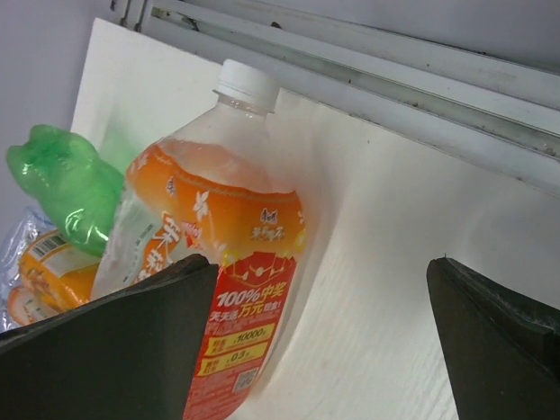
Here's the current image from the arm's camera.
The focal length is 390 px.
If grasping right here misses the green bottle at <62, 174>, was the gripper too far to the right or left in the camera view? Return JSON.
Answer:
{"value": "right"}
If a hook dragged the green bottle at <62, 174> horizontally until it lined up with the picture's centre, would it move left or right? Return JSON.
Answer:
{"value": "right"}
